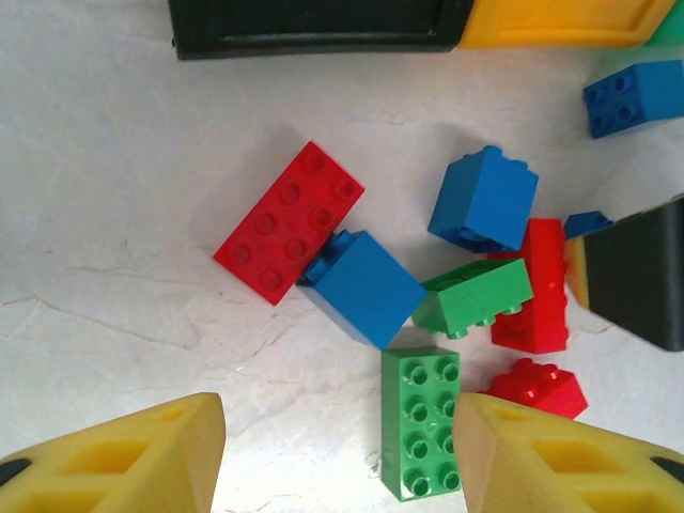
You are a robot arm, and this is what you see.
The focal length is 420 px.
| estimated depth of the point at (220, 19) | 14.5 cm. |
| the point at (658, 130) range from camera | 27.0 cm. |
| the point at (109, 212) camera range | 16.6 cm. |
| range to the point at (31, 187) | 15.8 cm. |
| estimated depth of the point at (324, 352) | 19.3 cm. |
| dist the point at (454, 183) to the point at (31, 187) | 18.0 cm. |
